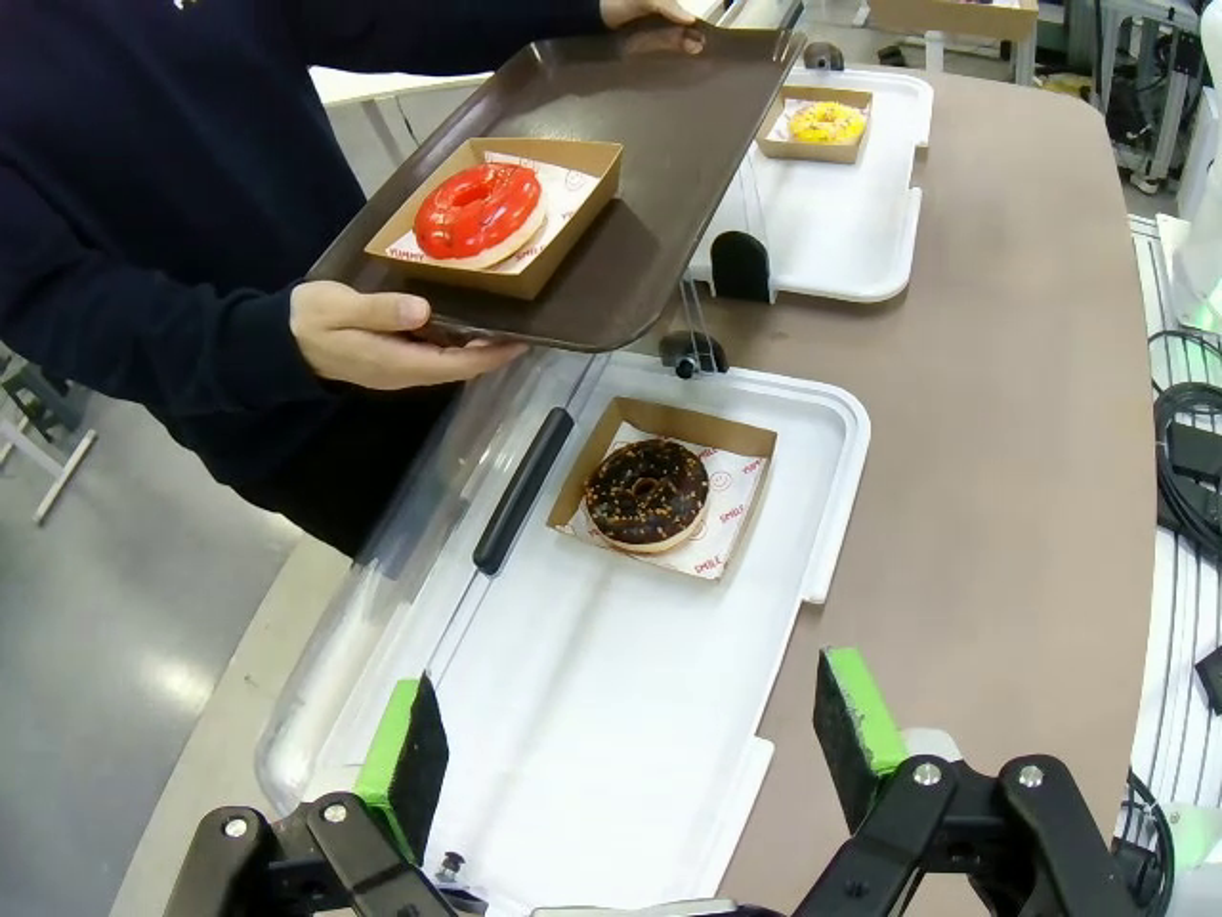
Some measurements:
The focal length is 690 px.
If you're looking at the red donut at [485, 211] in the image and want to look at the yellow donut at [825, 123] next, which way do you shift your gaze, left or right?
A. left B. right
B

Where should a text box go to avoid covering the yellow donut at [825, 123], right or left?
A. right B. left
B

